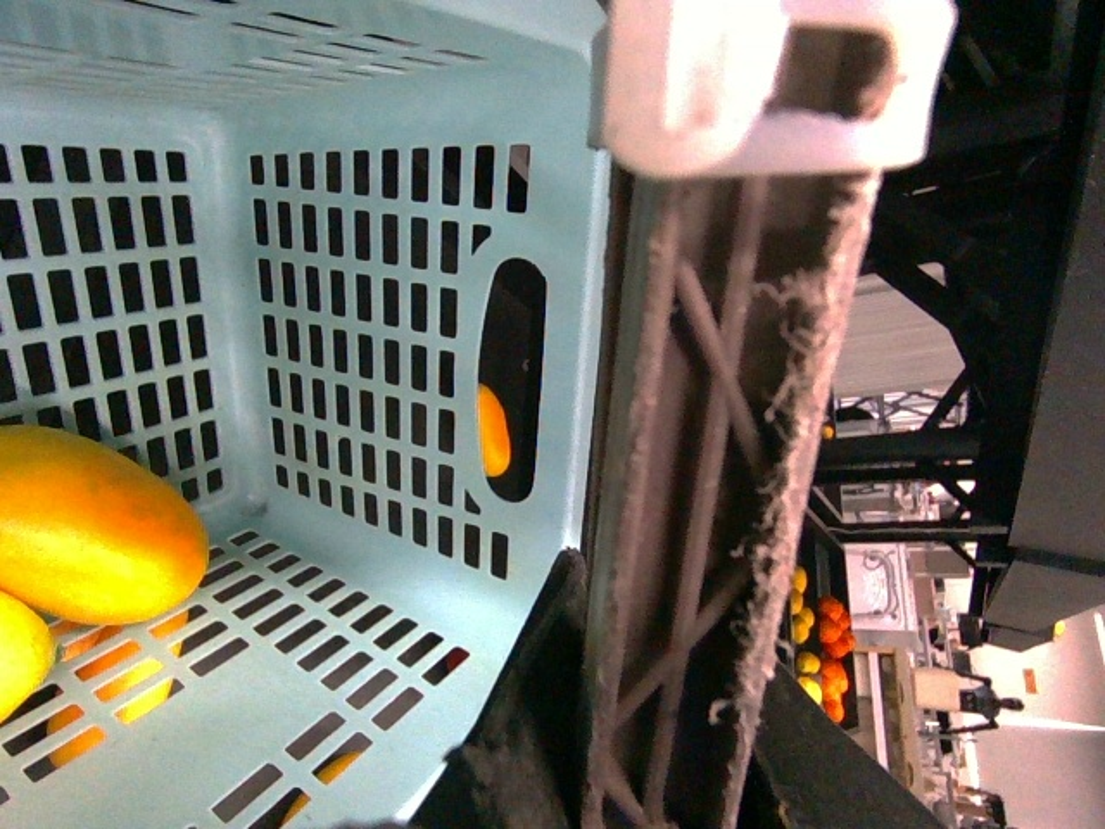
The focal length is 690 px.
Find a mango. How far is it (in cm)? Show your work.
Location: (87, 527)
Edges: (104, 446), (104, 624)
Span in pixels = 624 - 446 = 178 px
Real span: about 6.9 cm
Distance from the camera = focal length * real span / span in pixels = 690 * 6.9 / 178 = 26.7 cm
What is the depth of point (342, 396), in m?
0.320
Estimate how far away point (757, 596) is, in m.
0.064
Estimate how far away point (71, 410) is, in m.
0.284
